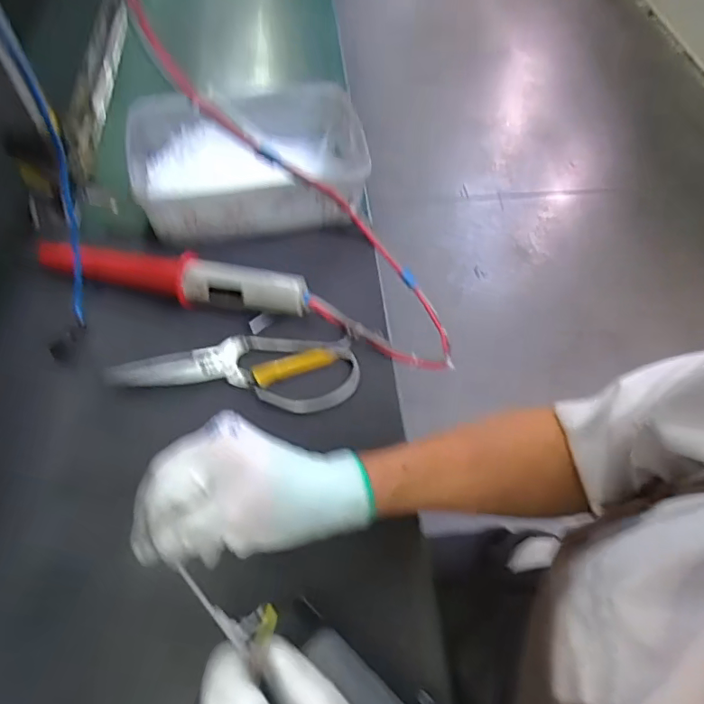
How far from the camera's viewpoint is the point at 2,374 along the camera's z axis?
43.6 centimetres

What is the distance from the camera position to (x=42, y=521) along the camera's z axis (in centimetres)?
40.8

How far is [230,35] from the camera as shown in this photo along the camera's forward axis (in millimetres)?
962

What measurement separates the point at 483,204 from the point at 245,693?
1.62m

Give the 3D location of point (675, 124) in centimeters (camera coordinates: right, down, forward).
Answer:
(108.4, -76.4, 174.5)

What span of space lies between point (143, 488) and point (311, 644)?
14.0 cm

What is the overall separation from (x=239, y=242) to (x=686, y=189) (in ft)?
5.89

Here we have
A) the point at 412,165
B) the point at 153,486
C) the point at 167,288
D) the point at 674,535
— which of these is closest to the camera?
the point at 674,535

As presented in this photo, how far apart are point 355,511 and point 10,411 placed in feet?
1.01

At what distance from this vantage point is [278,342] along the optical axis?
1.492 ft

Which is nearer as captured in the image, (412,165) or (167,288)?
(167,288)

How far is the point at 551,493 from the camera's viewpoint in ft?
1.19

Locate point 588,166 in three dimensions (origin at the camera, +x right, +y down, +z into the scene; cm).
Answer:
(78.2, -61.4, 172.5)

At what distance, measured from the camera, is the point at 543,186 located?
170.5cm

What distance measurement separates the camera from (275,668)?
0.785ft

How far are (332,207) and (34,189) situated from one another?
0.961 feet

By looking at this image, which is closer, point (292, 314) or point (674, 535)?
point (674, 535)

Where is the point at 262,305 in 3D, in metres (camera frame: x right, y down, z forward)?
(-0.078, -0.040, 0.451)

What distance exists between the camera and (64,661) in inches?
14.03

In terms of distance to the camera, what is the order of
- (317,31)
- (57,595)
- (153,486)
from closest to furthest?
(153,486) → (57,595) → (317,31)

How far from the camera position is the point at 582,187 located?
5.636ft

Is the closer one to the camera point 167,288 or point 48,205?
point 167,288

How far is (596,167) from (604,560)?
1.80m
